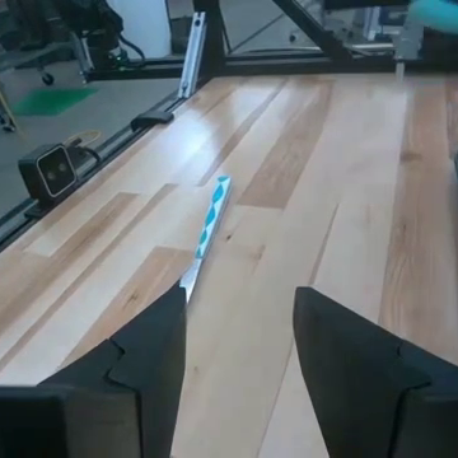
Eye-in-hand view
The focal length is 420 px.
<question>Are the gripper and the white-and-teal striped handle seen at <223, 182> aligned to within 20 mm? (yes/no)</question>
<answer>No.</answer>
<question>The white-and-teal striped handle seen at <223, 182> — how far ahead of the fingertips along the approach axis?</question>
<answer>11.7 in.</answer>
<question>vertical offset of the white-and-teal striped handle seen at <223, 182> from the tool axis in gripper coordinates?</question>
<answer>Down by 1.5 in.</answer>
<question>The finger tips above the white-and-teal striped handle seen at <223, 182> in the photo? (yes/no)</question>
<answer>No.</answer>
